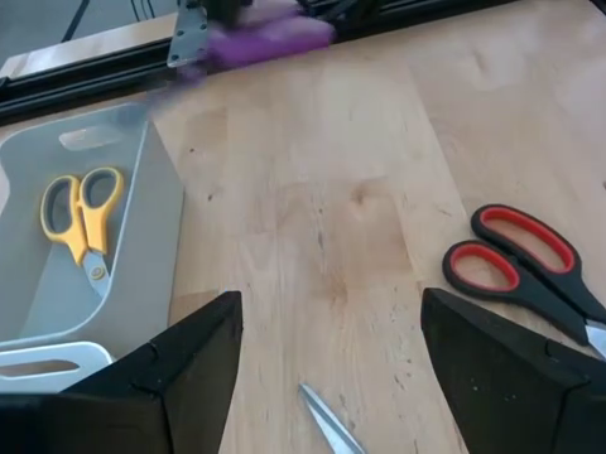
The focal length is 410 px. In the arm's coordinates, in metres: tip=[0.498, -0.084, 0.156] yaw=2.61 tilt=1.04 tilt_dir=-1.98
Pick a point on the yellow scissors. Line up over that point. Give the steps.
Yellow scissors: at (76, 212)
Going straight down, the gripper lands at: (365, 435)
Gap right in the picture ≈ -0.220 m
Gap up in the picture ≈ 0.173 m
Picture right, in the arm's axes = (cos(yaw), sin(yaw)) = (cos(2.61), sin(2.61)) = (-0.862, 0.507)
Picture up, in the arm's axes = (-sin(yaw), cos(yaw)) = (-0.507, -0.862)
Move = gap right × picture right + gap up × picture up = -0.220 × (-0.862, 0.507) + 0.173 × (-0.507, -0.862) = (0.102, -0.261) m
Target = tip + move = (0.498, -0.084) + (0.102, -0.261) = (0.600, -0.345) m
Length of the move = √(0.102² + (-0.261)²) = 0.280 m
Lined up before the move (within 0.02 m)? 0.280 ≥ 0.02, so no
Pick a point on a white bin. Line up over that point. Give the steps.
White bin: at (30, 304)
Going straight down, the gripper lands at: (365, 435)
Gap right in the picture ≈ -0.257 m
Gap up in the picture ≈ 0.105 m
Picture right, in the arm's axes = (cos(yaw), sin(yaw)) = (cos(2.61), sin(2.61)) = (-0.862, 0.507)
Picture up, in the arm's axes = (-sin(yaw), cos(yaw)) = (-0.507, -0.862)
Move = gap right × picture right + gap up × picture up = -0.257 × (-0.862, 0.507) + 0.105 × (-0.507, -0.862) = (0.168, -0.221) m
Target = tip + move = (0.498, -0.084) + (0.168, -0.221) = (0.666, -0.305) m
Length of the move = √(0.168² + (-0.221)²) = 0.278 m
Lined up before the move (within 0.02 m)? 0.278 ≥ 0.02, so no
